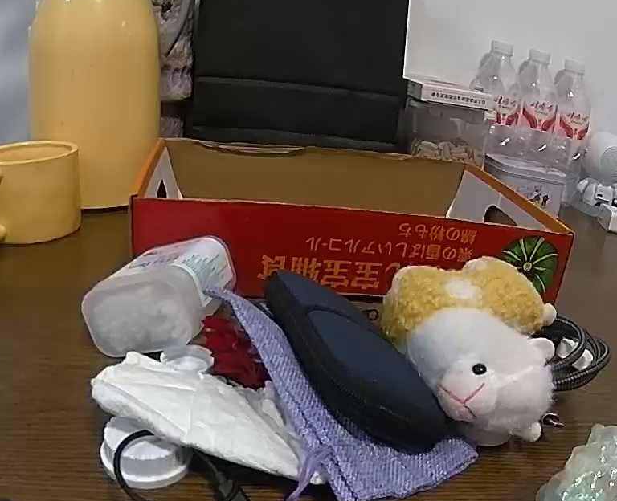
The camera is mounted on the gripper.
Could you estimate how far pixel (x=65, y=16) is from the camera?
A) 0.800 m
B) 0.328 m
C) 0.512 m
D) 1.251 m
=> C)
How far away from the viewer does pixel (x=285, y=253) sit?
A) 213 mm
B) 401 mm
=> B)
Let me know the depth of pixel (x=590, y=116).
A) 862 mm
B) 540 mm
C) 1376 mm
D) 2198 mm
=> A)
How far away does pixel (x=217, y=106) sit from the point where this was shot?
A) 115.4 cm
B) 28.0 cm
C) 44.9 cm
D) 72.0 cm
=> D)
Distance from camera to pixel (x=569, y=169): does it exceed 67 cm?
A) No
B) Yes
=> B)
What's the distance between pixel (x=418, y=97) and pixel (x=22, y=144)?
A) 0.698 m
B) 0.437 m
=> B)
